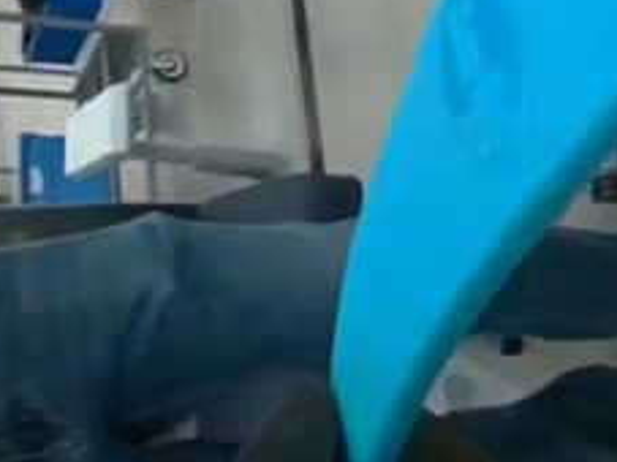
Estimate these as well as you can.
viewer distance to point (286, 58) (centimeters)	227
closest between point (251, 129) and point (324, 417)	point (324, 417)
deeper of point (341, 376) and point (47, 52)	point (47, 52)
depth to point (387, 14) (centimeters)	184
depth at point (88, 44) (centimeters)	318
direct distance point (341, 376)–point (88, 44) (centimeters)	327
